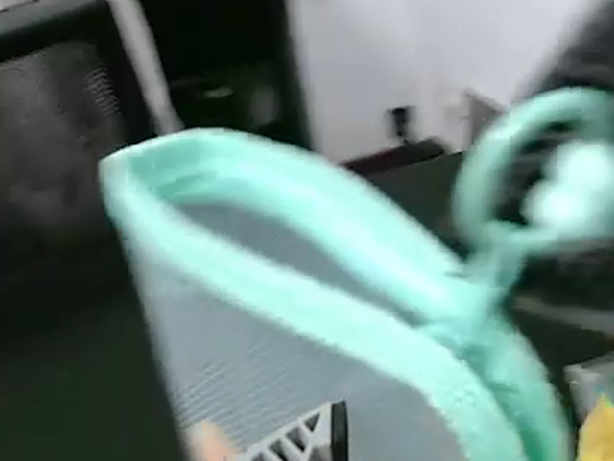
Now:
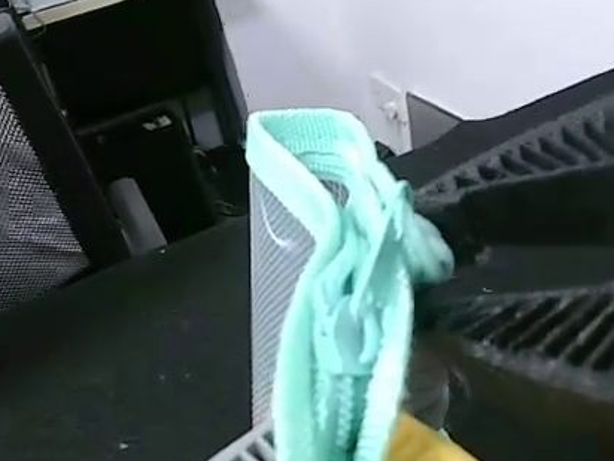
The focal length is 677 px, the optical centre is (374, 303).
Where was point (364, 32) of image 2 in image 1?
[435, 27]
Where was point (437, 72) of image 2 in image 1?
[503, 77]
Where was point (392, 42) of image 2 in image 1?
[462, 41]
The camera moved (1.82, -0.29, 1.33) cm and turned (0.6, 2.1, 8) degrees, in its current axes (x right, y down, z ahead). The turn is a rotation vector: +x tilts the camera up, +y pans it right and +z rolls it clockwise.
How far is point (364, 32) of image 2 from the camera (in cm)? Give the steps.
Match in image 1: (435, 27)
Lens distortion: small
Corrected for the turn = (435, 27) rotated by (-0.6, -2.1, -8) degrees = (372, 32)
Disparity in x = 372 - 364 = 8 px, too small to triangulate
Depth ≈ 150.1 cm
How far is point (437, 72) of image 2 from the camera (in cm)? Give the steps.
Match in image 1: (503, 77)
Lens distortion: small
Corrected for the turn = (503, 77) rotated by (-0.6, -2.1, -8) degrees = (445, 72)
Disparity in x = 445 - 437 = 8 px, too small to triangulate
Depth ≈ 134.3 cm
